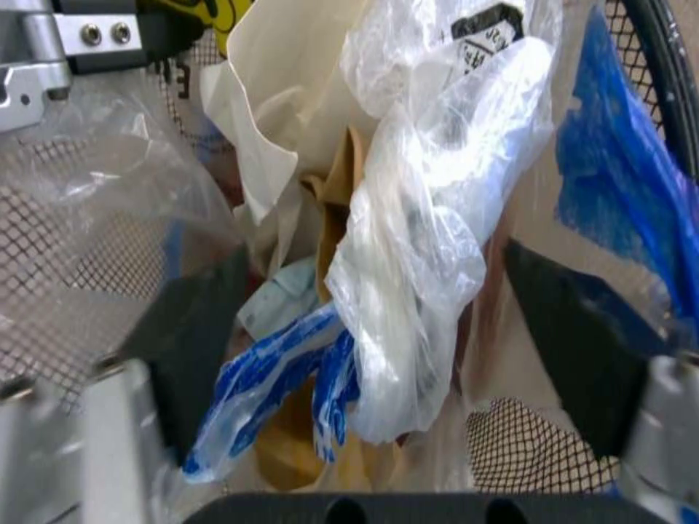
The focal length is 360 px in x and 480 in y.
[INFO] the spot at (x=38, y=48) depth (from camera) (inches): 4.6
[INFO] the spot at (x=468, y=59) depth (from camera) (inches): 4.2
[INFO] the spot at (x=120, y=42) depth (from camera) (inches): 5.3
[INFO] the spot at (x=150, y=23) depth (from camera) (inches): 5.7
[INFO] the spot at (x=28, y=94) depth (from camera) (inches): 4.4
